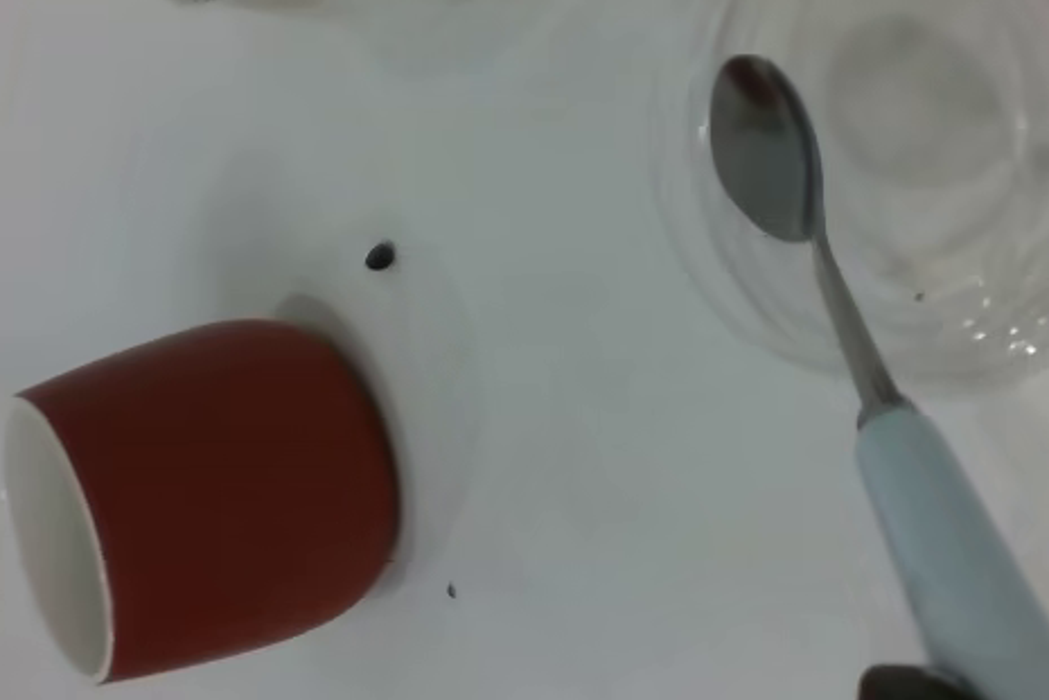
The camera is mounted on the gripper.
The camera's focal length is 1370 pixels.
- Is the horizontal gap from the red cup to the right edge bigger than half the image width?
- Yes.
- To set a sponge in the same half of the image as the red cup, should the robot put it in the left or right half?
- Left.
